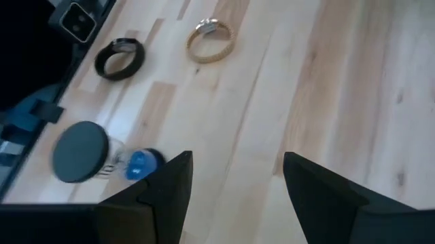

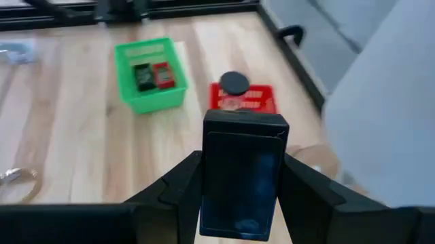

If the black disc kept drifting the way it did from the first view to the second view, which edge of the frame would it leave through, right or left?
right
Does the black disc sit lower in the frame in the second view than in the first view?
no
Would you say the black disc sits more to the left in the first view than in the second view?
yes
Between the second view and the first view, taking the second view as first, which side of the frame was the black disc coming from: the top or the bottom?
the top
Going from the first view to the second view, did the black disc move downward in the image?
no
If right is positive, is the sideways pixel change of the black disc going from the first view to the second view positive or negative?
positive
